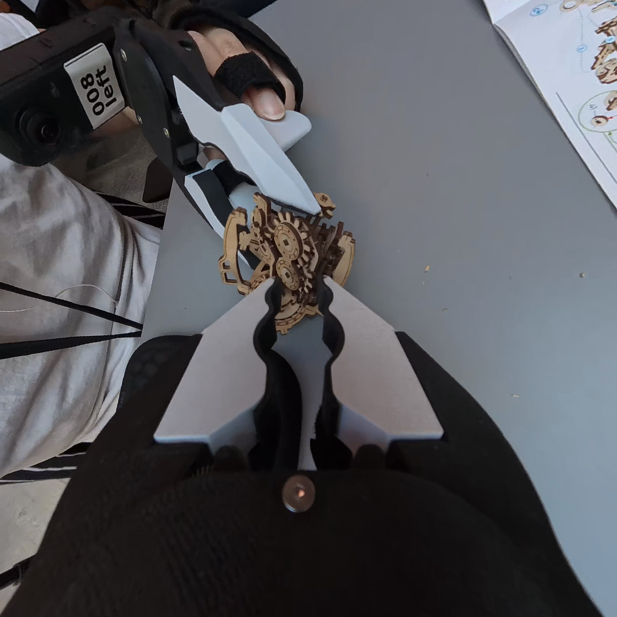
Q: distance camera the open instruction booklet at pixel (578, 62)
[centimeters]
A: Approximately 15.0 cm.
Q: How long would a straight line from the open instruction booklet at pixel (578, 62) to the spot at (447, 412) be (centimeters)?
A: I get 21.2 cm.
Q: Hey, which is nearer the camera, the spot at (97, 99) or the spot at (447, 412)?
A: The spot at (447, 412) sits closer.
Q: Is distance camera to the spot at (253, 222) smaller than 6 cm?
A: nope
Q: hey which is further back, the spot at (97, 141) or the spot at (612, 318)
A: Farther: the spot at (97, 141)
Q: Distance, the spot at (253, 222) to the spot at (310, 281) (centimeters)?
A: Straight line: 4.4 cm.
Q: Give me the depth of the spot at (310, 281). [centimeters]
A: Roughly 14.8 cm from the viewpoint.
